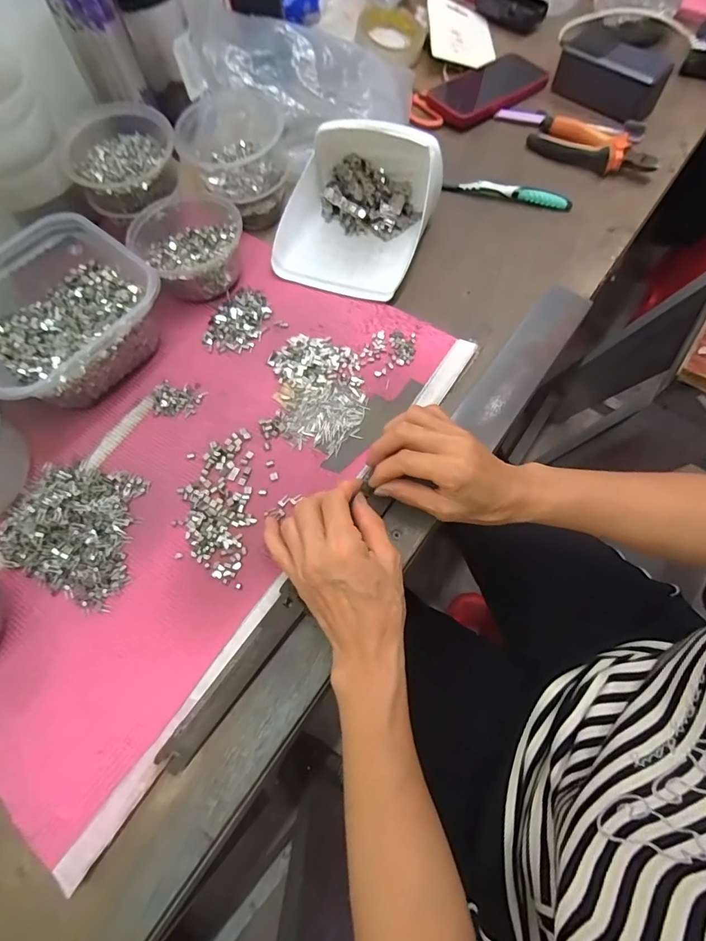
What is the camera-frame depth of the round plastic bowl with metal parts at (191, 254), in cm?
47.8
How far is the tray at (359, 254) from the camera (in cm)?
47.3
